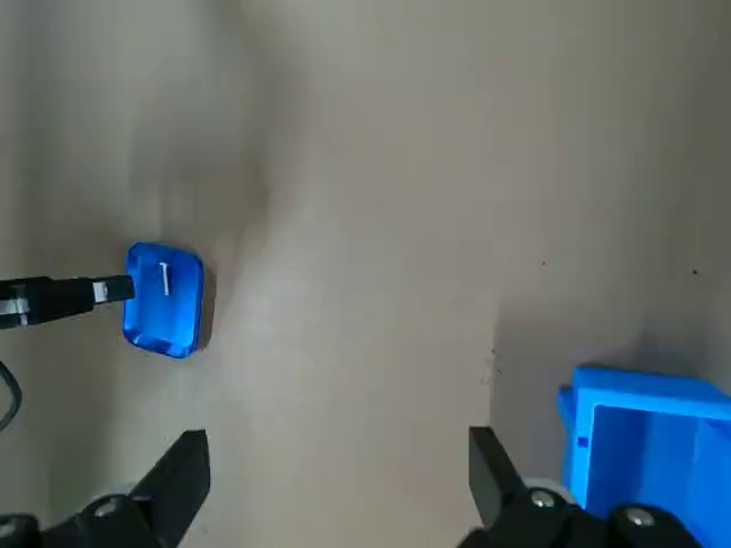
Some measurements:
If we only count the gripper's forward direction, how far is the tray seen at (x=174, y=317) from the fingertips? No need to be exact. Roughly 28 cm.
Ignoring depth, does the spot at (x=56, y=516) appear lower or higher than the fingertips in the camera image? Lower.
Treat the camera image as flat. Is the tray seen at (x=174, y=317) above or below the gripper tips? Above.
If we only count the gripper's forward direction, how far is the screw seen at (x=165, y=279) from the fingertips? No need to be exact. Roughly 27 cm.
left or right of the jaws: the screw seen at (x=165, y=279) Left.
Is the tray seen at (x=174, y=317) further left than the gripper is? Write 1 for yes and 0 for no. 1
